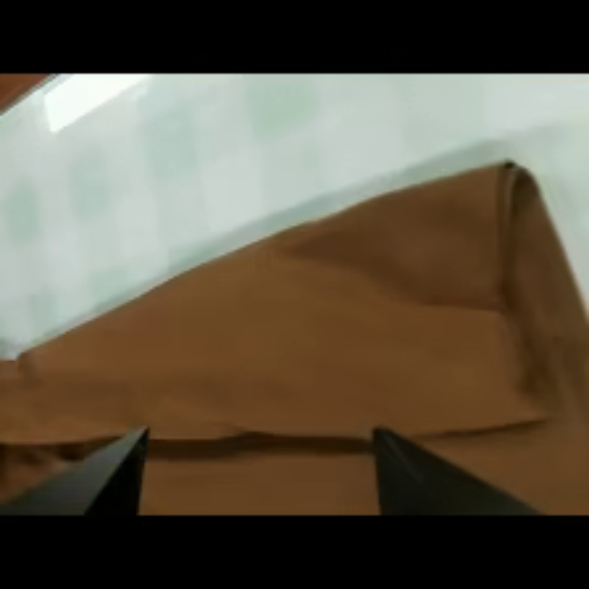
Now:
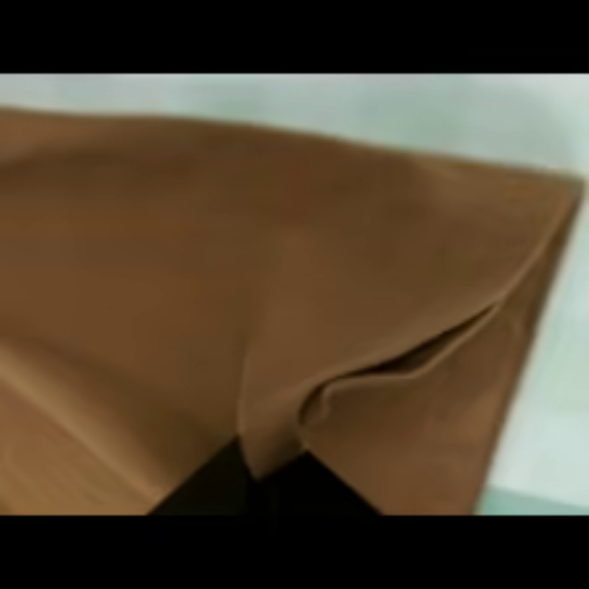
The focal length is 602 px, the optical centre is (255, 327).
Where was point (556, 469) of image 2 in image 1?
out of view
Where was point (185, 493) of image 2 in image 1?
on the gripper
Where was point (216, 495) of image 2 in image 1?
on the gripper
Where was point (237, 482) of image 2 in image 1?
on the gripper
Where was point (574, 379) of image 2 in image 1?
out of view
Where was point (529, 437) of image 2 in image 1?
out of view
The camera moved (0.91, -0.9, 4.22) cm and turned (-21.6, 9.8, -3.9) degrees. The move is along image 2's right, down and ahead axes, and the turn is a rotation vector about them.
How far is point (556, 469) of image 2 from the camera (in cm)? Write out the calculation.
In image 1: out of view, so can't triangulate
Depth: about 25.2 cm
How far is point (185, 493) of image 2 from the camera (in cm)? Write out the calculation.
In image 1: it moves with the camera, so can't triangulate
Depth: about 14.1 cm
